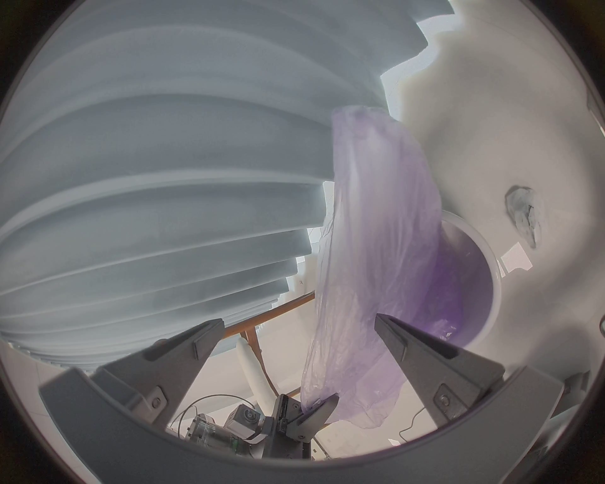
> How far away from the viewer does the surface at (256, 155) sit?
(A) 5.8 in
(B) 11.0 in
B
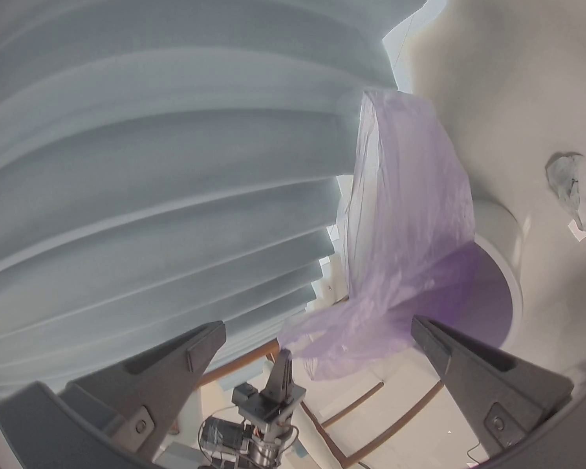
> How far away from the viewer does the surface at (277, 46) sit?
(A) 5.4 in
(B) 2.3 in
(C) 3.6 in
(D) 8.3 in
D
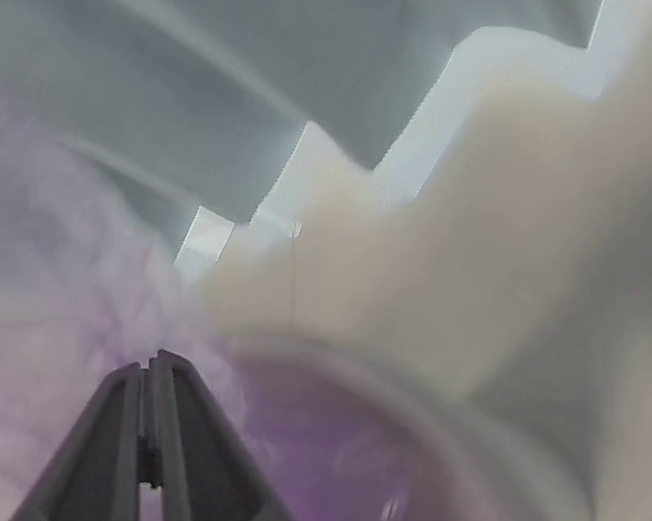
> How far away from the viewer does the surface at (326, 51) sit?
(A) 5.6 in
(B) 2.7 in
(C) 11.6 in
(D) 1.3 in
C
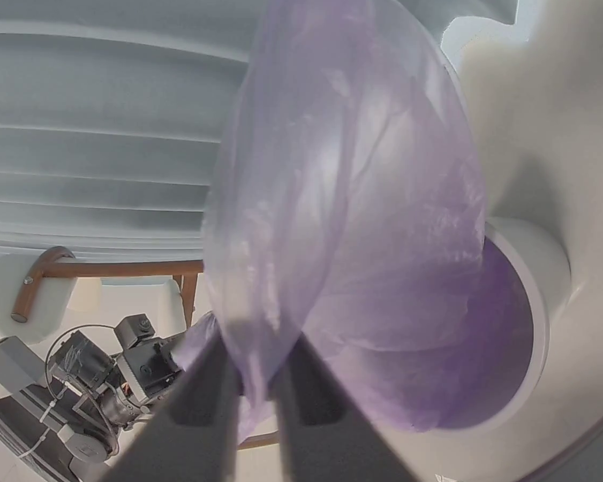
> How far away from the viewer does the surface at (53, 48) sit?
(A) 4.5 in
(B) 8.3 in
B
